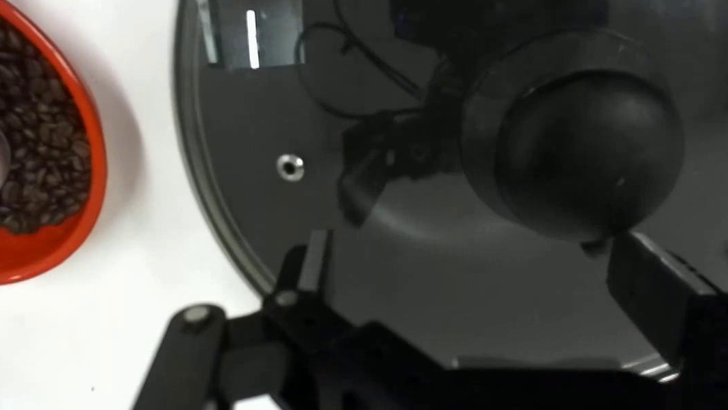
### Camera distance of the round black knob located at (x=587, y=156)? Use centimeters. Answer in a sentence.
The z-distance from the camera to the round black knob located at (x=587, y=156) is 12.4 cm.

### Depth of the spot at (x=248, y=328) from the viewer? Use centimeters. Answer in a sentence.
Looking through the camera, the spot at (x=248, y=328) is about 11.3 cm away.

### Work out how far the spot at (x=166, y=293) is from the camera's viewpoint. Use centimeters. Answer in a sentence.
The camera sees the spot at (x=166, y=293) at a depth of 33.6 cm.

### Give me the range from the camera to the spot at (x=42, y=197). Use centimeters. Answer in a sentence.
Judging by eye, the spot at (x=42, y=197) is 28.9 cm from the camera.

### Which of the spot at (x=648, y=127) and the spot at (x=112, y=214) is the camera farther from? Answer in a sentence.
Seen from the camera, of the spot at (x=648, y=127) and the spot at (x=112, y=214) the further one is the spot at (x=112, y=214).

